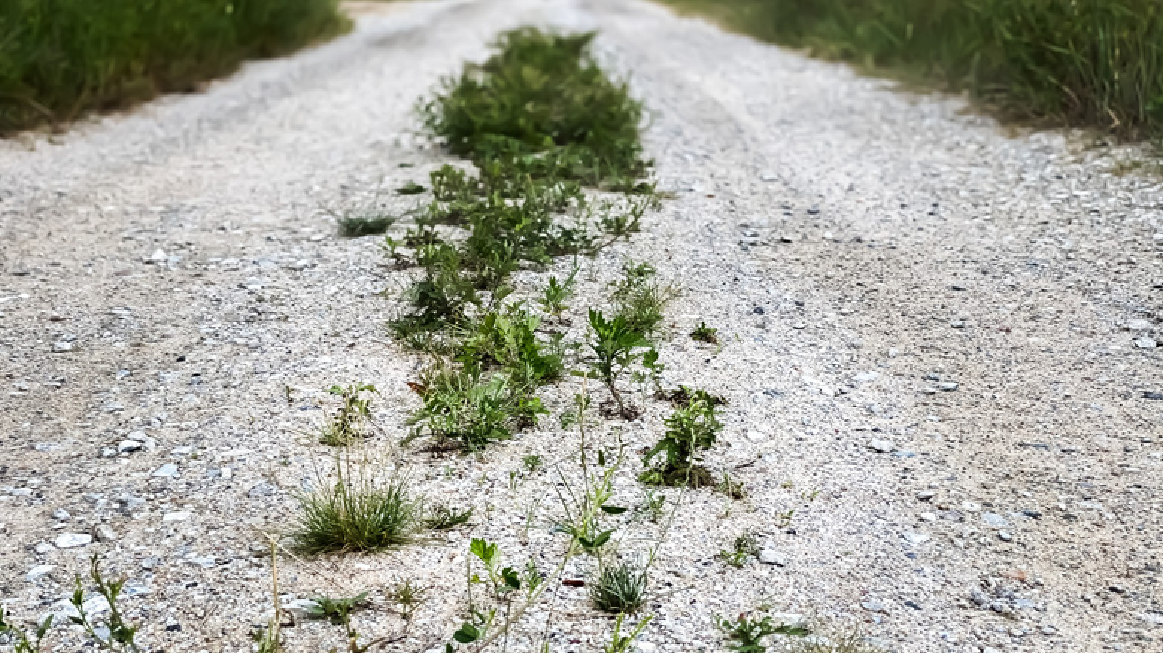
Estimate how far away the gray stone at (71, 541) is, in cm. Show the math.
Endpoints: (53, 540), (92, 540)
Real size ~ 11.4 cm
Size in pixels = 92 - 53 = 39 px
Focal length ~ 1020 px
Depth = focal length * real size / size in pixels = 1020 * 11.4 / 39 = 298.2 cm
